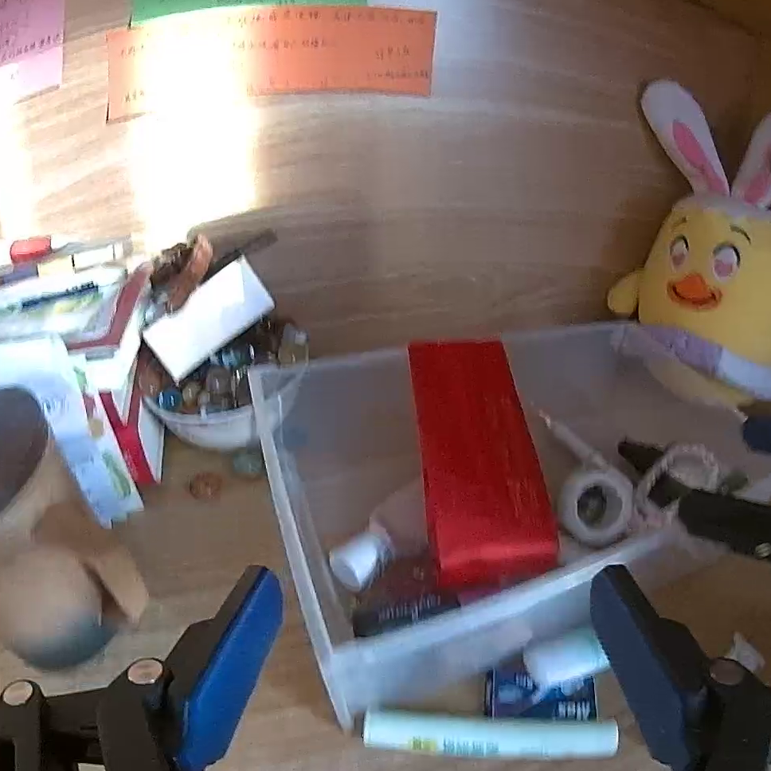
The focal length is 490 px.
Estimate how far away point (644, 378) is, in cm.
32.0
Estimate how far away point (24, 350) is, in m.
0.148
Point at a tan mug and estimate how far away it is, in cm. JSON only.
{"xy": [68, 582], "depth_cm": 15.2}
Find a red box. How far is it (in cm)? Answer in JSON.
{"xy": [492, 525], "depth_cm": 20.9}
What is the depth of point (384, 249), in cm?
33.1
